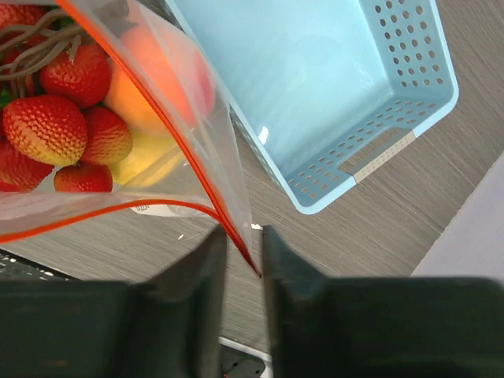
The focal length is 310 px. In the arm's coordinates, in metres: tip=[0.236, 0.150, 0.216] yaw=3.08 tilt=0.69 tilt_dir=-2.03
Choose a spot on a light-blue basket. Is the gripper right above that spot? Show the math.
Light-blue basket: pixel (323, 76)
Where the gripper would land: (189, 165)
Error right in the picture ≈ 0.154 m
Error up in the picture ≈ 0.096 m
Picture right, in the arm's axes = (cos(yaw), sin(yaw)) = (cos(3.08), sin(3.08)) = (-0.998, 0.062)
Picture up, in the arm's axes = (-sin(yaw), cos(yaw)) = (-0.062, -0.998)
Move = error right × picture right + error up × picture up = 0.154 × (-0.998, 0.062) + 0.096 × (-0.062, -0.998) = (-0.160, -0.086) m
Target = tip + move = (0.236, 0.150) + (-0.160, -0.086) = (0.076, 0.064) m
Distance to move = √((-0.160)² + (-0.086)²) = 0.182 m
Lined up (within 0.02 m)? 0.182 ≥ 0.02, so no
